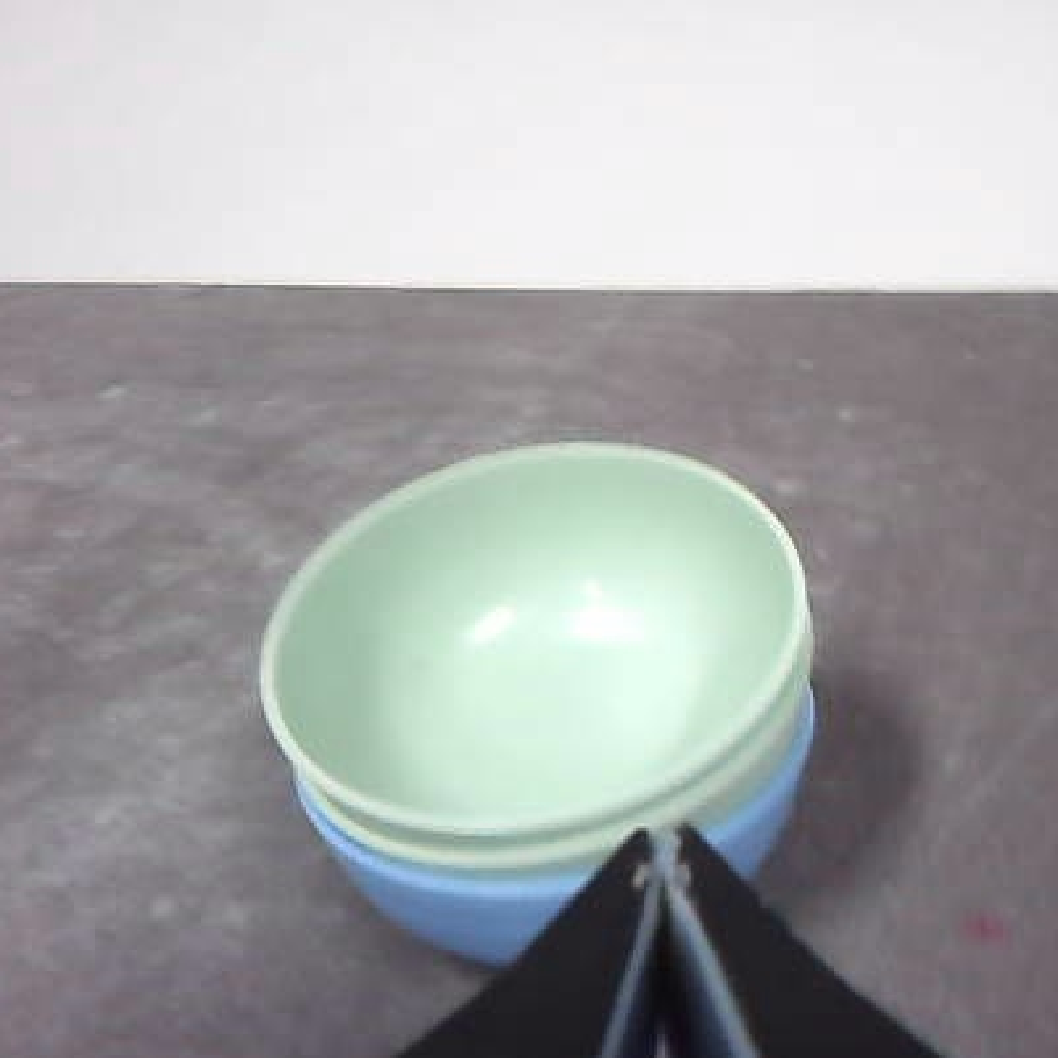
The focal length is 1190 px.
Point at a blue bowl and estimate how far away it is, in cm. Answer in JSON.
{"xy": [481, 916], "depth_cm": 26.6}
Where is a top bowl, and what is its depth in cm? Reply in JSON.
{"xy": [542, 639], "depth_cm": 36.8}
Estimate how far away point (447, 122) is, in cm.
72.2
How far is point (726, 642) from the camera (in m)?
0.337
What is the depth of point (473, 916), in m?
0.267
